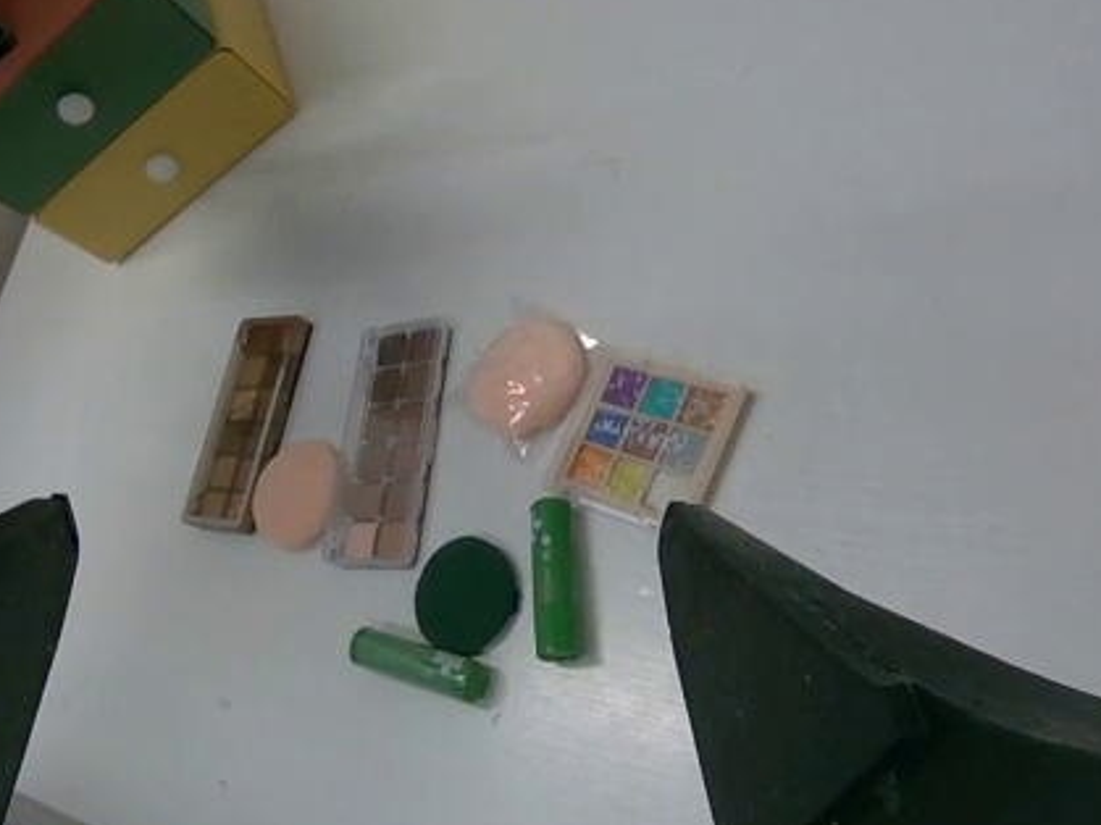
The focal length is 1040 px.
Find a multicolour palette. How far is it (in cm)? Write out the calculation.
Pixel: (655, 432)
Opposite edges: (620, 516), (677, 366)
Span in pixels = sqrt((677 - 620)^2 + (516 - 366)^2) = 160 px
Physical span: about 6.9 cm
Distance from the camera = focal length * physical span / span in pixels = 1040 * 6.9 / 160 = 44.9 cm
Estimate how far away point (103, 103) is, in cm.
64.5
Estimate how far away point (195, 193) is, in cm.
72.0
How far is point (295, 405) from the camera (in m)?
0.583
